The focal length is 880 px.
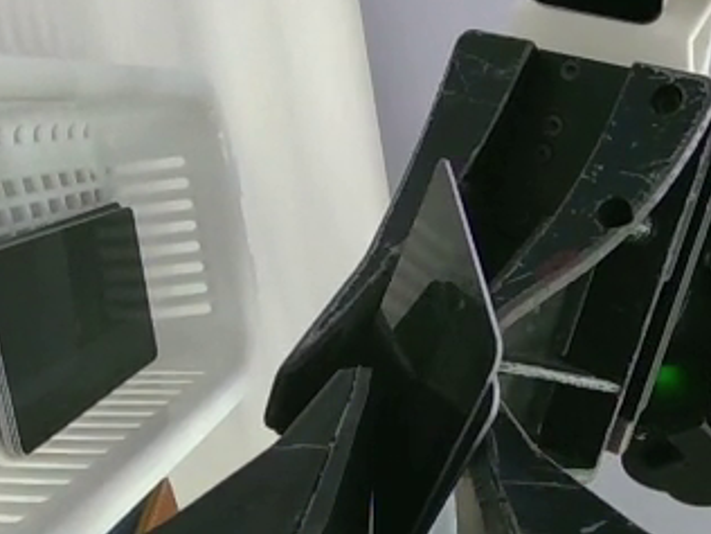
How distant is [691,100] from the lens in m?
0.203

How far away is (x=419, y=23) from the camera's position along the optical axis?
2.456 ft

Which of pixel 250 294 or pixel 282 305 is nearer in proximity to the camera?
pixel 250 294

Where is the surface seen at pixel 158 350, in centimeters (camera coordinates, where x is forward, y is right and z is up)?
(31.3, -6.9, -2.9)

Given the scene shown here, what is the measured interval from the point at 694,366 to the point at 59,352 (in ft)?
0.695

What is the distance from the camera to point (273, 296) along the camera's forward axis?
1.474 ft

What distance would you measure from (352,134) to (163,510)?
1.331 feet

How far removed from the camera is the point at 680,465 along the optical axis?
322 mm

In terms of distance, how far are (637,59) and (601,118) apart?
0.026 metres

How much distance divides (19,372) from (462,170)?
127 mm

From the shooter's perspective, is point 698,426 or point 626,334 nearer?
point 626,334

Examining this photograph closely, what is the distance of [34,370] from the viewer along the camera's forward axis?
24.1 cm

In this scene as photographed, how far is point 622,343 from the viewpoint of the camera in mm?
209

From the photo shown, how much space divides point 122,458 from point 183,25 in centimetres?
21.1

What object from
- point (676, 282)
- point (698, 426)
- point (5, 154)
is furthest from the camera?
point (698, 426)

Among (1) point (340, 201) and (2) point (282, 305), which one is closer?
(2) point (282, 305)

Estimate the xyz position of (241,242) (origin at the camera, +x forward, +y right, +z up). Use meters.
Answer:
(0.313, -0.040, 0.009)

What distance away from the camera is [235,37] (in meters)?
0.436

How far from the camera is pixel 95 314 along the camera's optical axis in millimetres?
275

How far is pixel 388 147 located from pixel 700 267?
0.511m

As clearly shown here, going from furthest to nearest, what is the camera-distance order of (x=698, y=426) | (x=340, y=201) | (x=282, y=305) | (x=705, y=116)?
(x=340, y=201)
(x=282, y=305)
(x=698, y=426)
(x=705, y=116)

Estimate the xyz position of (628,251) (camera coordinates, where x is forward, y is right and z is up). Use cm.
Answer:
(21.1, 6.7, 0.4)

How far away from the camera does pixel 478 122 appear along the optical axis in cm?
21.7
